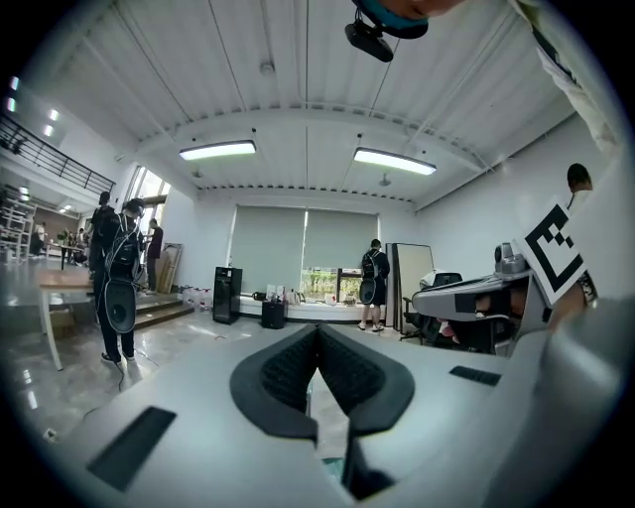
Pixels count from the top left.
From where the camera stands, is the surface at (317, 129) or the surface at (272, 288) closer?
surface at (317, 129)
Is the camera closer to the surface at (236, 255) than to the surface at (339, 122)? (yes/no)
No.
need distance the surface at (234, 146) to the surface at (317, 129)
(Unit: m) Leave out the unit.
1.1
Tell me the distance from the viewpoint to the surface at (234, 146). (Unit: m) Leave out the unit.
1.5
Depth of the surface at (207, 252) from the viewer in m? Leave out the unit.
3.1
I'd like to know the distance between the surface at (236, 255) and the surface at (272, 288). (Unit: m) Leave out the unit.
1.2
